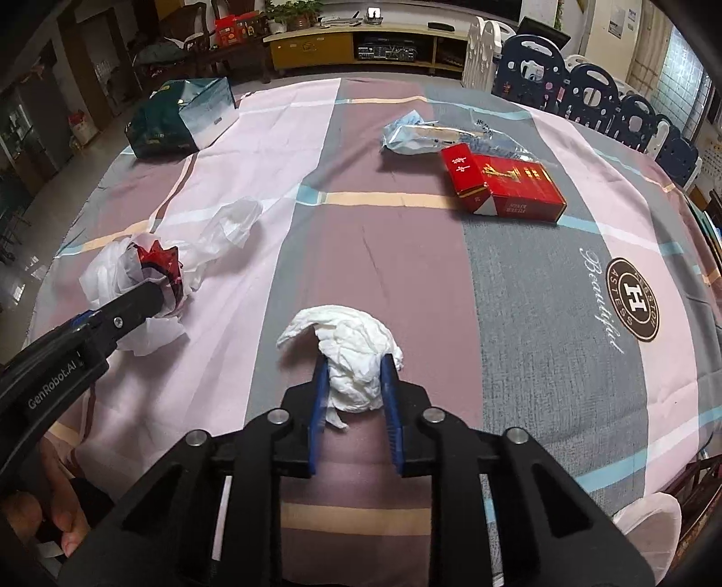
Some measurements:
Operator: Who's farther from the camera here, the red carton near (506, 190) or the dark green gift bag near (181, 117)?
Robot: the dark green gift bag
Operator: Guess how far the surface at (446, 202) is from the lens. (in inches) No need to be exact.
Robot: roughly 8 in
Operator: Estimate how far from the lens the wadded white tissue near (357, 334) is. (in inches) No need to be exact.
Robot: roughly 5 in
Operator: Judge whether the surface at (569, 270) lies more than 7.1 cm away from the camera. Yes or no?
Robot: yes
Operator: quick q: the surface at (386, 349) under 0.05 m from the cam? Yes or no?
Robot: no
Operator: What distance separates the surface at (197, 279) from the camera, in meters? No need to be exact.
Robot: roughly 0.16 m
